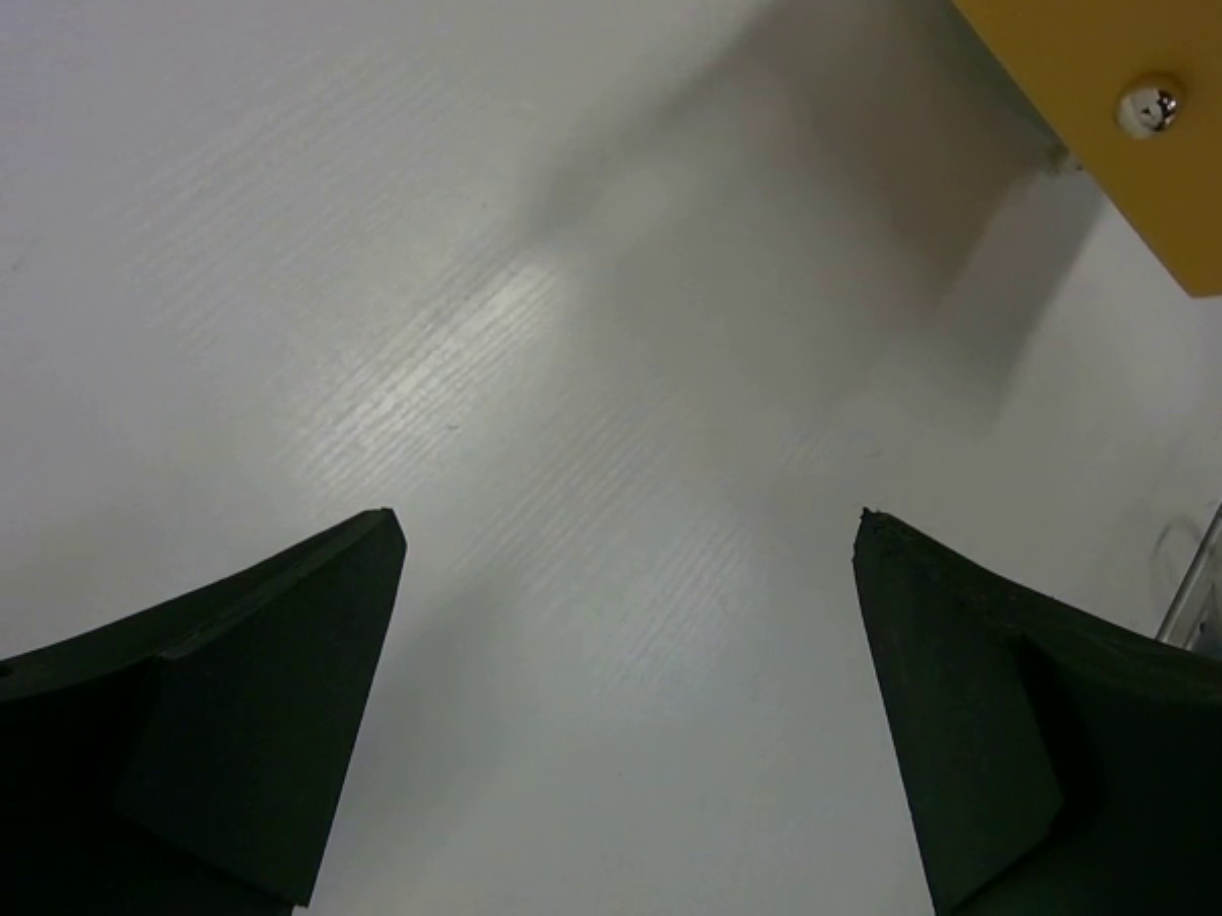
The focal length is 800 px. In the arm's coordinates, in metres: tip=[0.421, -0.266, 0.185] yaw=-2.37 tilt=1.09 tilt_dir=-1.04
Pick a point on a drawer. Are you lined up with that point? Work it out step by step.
Drawer: at (1091, 19)
Spot straight below the gripper: (456, 548)
Offset right in the picture ≈ 0.199 m
Offset up in the picture ≈ 0.187 m
Picture right, in the arm's axes = (cos(yaw), sin(yaw)) = (cos(-2.37), sin(-2.37)) = (-0.717, -0.697)
Picture up, in the arm's axes = (-sin(yaw), cos(yaw)) = (0.697, -0.717)
Move = offset right × picture right + offset up × picture up = 0.199 × (-0.717, -0.697) + 0.187 × (0.697, -0.717) = (-0.012, -0.273) m
Goal = tip + move = (0.421, -0.266) + (-0.012, -0.273) = (0.409, -0.539) m
Distance to move = √((-0.012)² + (-0.273)²) = 0.273 m
Lined up (within 0.02 m)? 0.273 ≥ 0.02, so no
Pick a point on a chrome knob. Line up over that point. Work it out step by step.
Chrome knob: at (1150, 106)
Spot straight below the gripper: (456, 548)
Offset right in the picture ≈ 0.223 m
Offset up in the picture ≈ 0.157 m
Picture right, in the arm's axes = (cos(yaw), sin(yaw)) = (cos(-2.37), sin(-2.37)) = (-0.717, -0.697)
Picture up, in the arm's axes = (-sin(yaw), cos(yaw)) = (0.697, -0.717)
Move = offset right × picture right + offset up × picture up = 0.223 × (-0.717, -0.697) + 0.157 × (0.697, -0.717) = (-0.050, -0.268) m
Goal = tip + move = (0.421, -0.266) + (-0.050, -0.268) = (0.371, -0.534) m
Distance to move = √((-0.050)² + (-0.268)²) = 0.273 m
Already lined up (within 0.02 m)? 0.273 ≥ 0.02, so no
